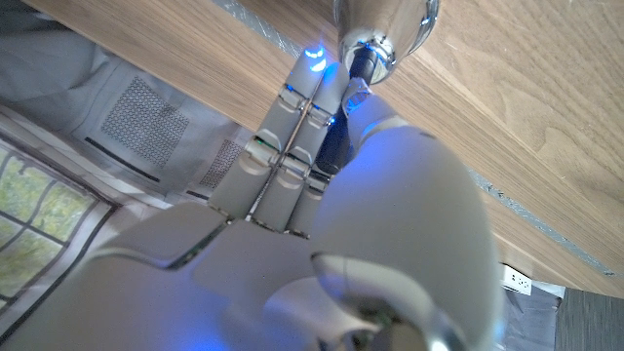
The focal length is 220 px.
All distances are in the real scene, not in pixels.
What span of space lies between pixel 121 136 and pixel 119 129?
0.01 metres

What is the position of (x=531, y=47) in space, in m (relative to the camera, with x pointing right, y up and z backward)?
(0.146, 0.085, -0.147)

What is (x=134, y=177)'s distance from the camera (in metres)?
0.37

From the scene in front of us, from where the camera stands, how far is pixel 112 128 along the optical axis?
366 mm

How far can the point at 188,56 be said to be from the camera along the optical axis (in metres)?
0.30

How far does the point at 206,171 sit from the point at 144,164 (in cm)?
10.0

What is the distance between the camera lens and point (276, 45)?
0.743ft

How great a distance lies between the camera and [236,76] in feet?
0.99

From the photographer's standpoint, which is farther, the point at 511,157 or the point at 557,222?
the point at 557,222

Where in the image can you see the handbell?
(383, 23)

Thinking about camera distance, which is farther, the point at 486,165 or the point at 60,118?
the point at 60,118

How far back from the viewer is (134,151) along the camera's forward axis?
1.246 feet

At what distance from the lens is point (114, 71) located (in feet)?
1.22

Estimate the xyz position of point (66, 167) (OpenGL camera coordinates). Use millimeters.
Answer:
(-368, 22, -320)

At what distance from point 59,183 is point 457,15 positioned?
497 millimetres

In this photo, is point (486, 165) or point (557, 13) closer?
point (557, 13)

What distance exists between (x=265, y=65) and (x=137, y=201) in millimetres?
301

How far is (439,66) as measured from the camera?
7.19 inches
